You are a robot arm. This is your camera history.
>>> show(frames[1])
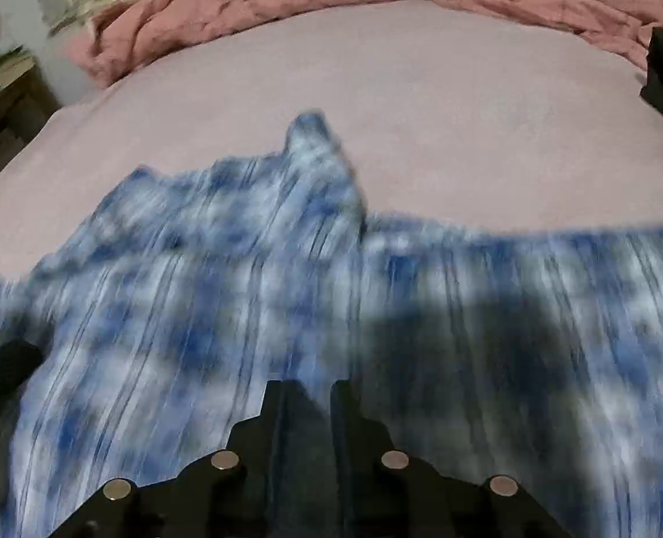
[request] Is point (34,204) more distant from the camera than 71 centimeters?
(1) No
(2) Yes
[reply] (1)
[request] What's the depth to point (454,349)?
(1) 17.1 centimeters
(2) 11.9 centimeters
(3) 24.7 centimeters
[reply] (2)
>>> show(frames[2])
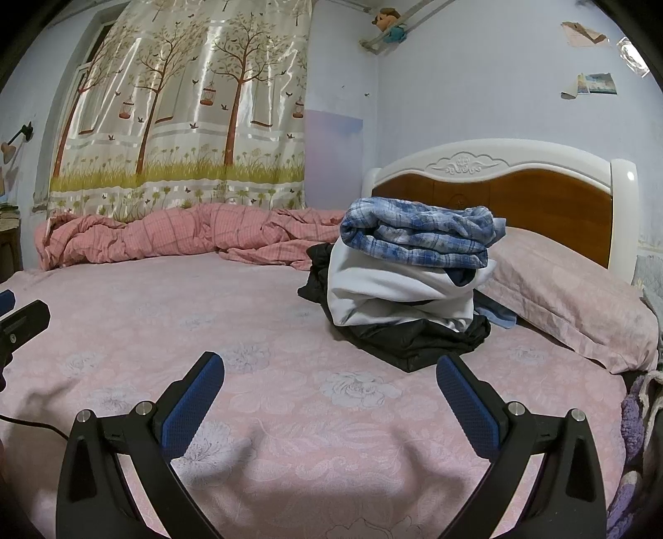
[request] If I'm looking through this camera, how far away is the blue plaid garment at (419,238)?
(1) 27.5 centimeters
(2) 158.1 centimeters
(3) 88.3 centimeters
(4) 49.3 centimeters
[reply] (1)
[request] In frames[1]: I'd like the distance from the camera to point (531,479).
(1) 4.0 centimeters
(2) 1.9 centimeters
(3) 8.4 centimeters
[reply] (3)
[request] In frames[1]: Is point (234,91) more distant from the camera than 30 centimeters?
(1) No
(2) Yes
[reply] (2)
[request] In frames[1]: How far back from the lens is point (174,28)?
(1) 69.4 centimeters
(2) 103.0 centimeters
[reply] (1)
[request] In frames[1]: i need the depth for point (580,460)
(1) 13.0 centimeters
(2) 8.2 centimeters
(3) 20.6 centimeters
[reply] (2)
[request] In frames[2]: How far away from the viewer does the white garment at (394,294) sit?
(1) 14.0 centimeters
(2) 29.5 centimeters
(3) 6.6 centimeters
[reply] (2)
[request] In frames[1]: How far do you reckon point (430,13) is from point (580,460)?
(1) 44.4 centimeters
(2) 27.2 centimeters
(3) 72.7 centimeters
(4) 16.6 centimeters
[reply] (3)
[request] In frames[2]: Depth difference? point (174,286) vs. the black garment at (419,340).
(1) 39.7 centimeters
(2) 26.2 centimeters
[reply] (2)
